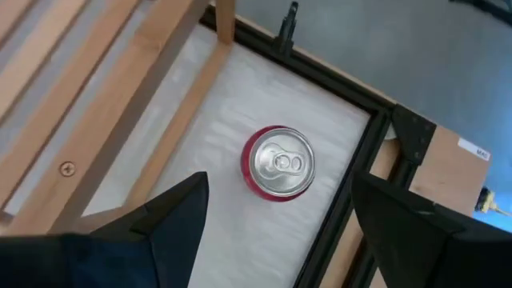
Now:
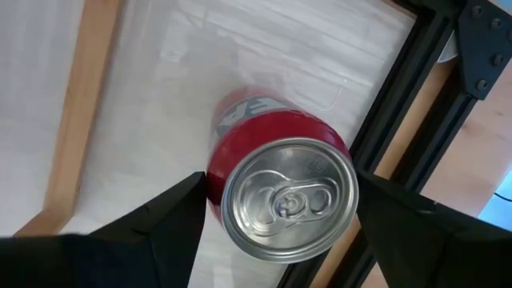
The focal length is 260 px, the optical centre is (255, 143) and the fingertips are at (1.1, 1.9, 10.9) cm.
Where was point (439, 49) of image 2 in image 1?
[384, 132]
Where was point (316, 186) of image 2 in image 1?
[295, 155]
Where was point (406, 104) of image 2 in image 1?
[369, 162]
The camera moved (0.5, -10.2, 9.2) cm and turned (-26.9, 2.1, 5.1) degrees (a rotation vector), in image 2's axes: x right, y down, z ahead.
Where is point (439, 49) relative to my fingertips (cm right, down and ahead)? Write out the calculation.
Same point in image 1: (384, 132)
Lens distortion: small
Corrected for the turn = (384, 132) rotated by (26.9, -2.1, -5.1) degrees = (384, -15)
Parallax in y = -15 - 49 = -64 px
Pixels from centre = -15 - 143 = -158 px
Depth = (focal length · move down - pixels from centre · move ahead) / parallax = (260 · (-10.2) - (-158) · 9.2) / (-64) = (-2652 - (-1453.6)) / (-64) = -1198.4 / (-64) = 18.7 cm
Right of the camera ≈ 13.4 cm
Down from the camera ≈ -6.9 cm
Offset = (right, down, depth) - fingertips = (13.4, -6.9, 18.7) - (1.1, 1.9, 10.9) = (12.3, -8.8, 7.8) cm
Between the fingers? no
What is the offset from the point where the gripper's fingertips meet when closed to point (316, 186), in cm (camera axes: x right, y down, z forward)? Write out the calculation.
Same point in image 1: (295, 155)
Lens distortion: small
Corrected for the turn = (295, 155) rotated by (26.9, -2.1, -5.1) degrees = (284, 23)
Parallax in y = 23 - 186 = -163 px
Pixels from centre = 23 - 143 = -120 px
Depth = (focal length · move down - pixels from centre · move ahead) / parallax = (260 · (-10.2) - (-120) · 9.2) / (-163) = (-2652 - (-1104)) / (-163) = -1548 / (-163) = 9.5 cm
Right of the camera = (x - centre x) · depth / focal length = (316 - 255) · 9.5 / 260 = 2.2 cm
Down from the camera = (y - centre y) · depth / focal length = (186 - 143) · 9.5 / 260 = 1.6 cm
Offset = (right, down, depth) - fingertips = (2.2, 1.6, 9.5) - (1.1, 1.9, 10.9) = (1.1, -0.3, -1.4) cm
Between the fingers? yes
